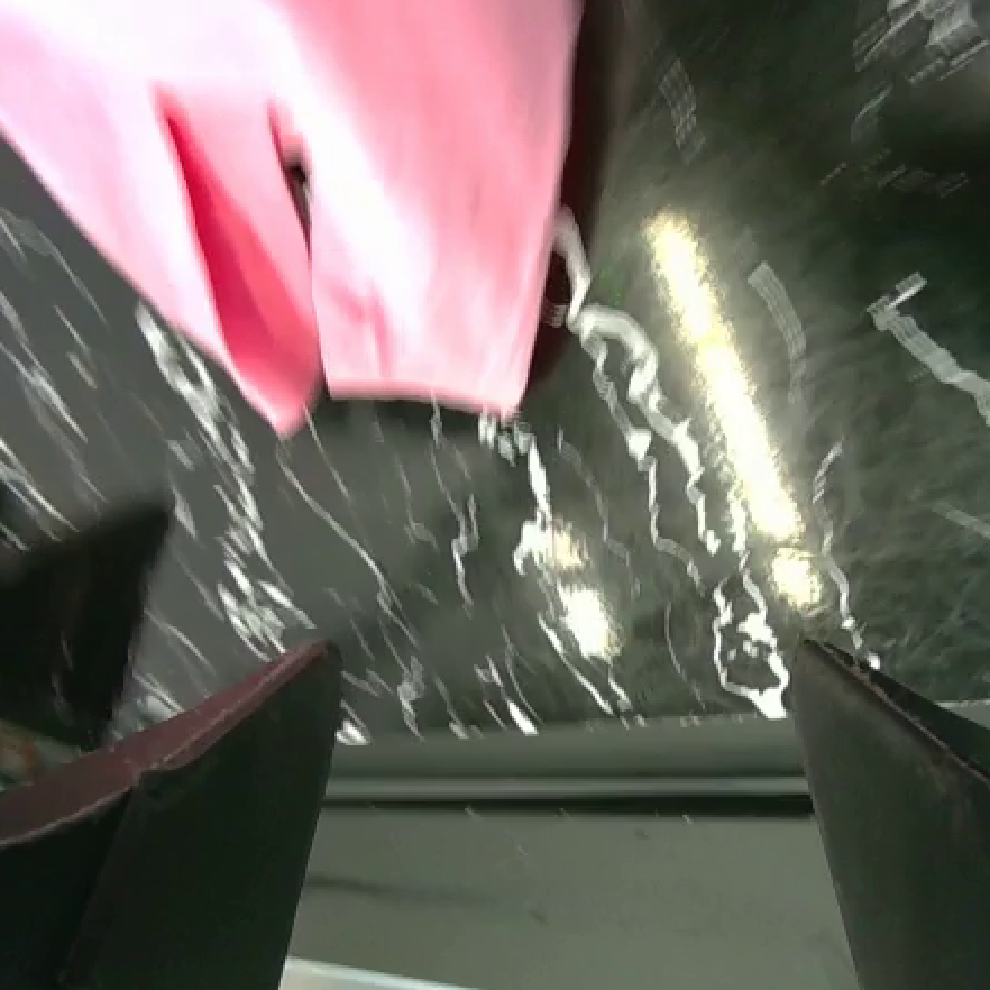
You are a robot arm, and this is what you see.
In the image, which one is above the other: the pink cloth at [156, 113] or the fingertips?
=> The pink cloth at [156, 113] appears above the fingertips in the image.
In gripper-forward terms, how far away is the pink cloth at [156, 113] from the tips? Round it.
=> The pink cloth at [156, 113]: 19cm.
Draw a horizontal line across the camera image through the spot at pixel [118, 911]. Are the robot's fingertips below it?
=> No.
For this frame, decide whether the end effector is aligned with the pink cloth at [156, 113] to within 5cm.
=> No
